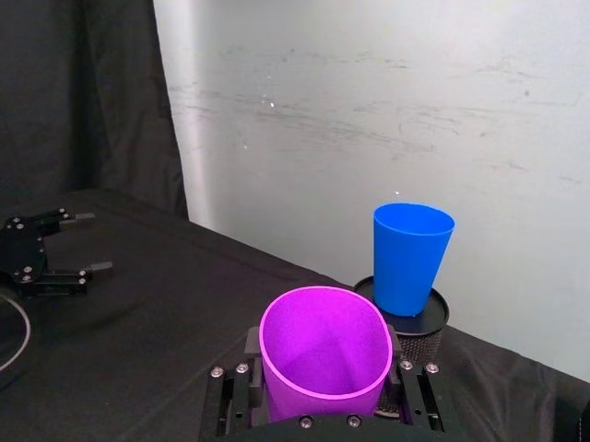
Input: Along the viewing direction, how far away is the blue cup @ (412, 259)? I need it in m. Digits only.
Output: 0.273
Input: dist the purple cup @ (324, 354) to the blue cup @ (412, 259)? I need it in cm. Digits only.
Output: 13.0
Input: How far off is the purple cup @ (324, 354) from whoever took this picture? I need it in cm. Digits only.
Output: 17.3
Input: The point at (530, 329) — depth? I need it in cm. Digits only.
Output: 67.7
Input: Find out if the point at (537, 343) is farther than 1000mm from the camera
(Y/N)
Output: N
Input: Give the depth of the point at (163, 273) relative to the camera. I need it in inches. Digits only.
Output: 20.5
